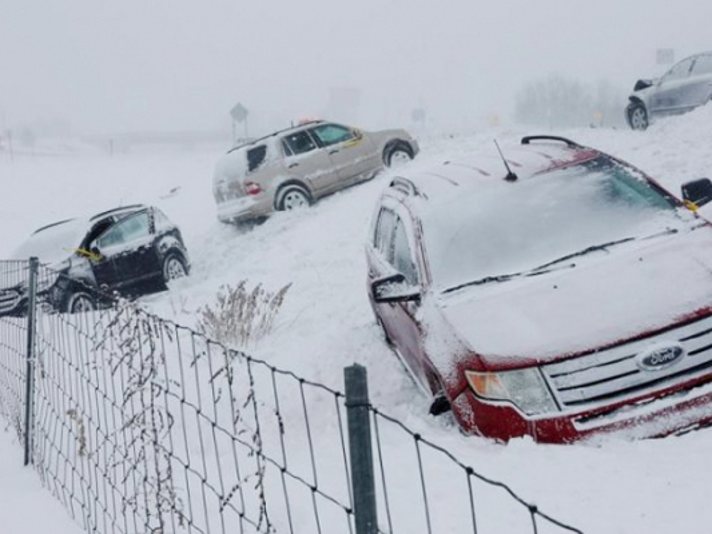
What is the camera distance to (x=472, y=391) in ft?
12.4

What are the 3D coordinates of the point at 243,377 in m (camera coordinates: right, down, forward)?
(-0.97, 0.96, 5.99)

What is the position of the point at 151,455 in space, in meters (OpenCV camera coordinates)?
(-1.31, 1.21, 4.42)

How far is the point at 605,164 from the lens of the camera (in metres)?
5.29

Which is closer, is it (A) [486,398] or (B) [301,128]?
(A) [486,398]

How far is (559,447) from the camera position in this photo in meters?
3.51

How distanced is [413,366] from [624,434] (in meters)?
1.82

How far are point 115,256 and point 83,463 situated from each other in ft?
25.8

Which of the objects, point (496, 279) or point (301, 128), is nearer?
point (496, 279)

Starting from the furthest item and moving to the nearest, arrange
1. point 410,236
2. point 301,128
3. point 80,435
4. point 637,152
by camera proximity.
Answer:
point 301,128, point 637,152, point 410,236, point 80,435

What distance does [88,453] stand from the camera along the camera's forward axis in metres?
4.13

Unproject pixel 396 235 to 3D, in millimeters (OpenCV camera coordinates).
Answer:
(330, -258, 5662)

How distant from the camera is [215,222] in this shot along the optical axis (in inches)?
798

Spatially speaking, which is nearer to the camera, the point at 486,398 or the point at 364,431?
the point at 364,431

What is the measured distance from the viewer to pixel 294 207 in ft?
49.3

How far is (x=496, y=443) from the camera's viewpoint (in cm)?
370

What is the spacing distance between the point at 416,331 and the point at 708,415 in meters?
1.84

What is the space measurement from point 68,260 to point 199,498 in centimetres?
827

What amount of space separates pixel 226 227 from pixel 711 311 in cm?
1449

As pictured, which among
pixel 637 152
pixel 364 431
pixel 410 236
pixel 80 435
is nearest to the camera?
pixel 364 431

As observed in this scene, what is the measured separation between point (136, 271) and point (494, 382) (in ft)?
31.5

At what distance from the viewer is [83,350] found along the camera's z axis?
6924 millimetres

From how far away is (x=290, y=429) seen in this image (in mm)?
5233
